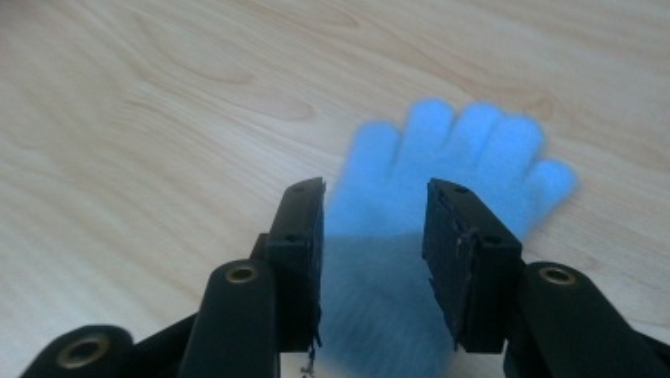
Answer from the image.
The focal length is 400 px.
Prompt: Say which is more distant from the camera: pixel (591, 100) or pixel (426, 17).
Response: Pixel (426, 17).

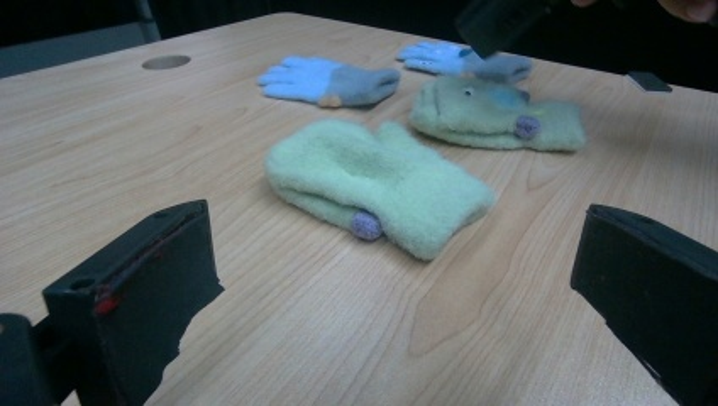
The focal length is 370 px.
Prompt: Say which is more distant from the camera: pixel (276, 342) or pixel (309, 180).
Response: Pixel (309, 180).

